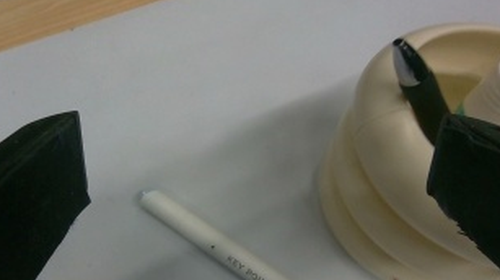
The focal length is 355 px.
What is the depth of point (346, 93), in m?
0.25
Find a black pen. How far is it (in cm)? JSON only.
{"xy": [419, 91], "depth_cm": 11.8}
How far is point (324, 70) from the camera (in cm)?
26.1
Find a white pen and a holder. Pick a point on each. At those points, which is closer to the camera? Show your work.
White pen: pixel (228, 254), depth ≈ 18.2 cm
Holder: pixel (399, 186), depth ≈ 12.2 cm
Depths: 12.2 < 18.2
Answer: holder
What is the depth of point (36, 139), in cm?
7.2
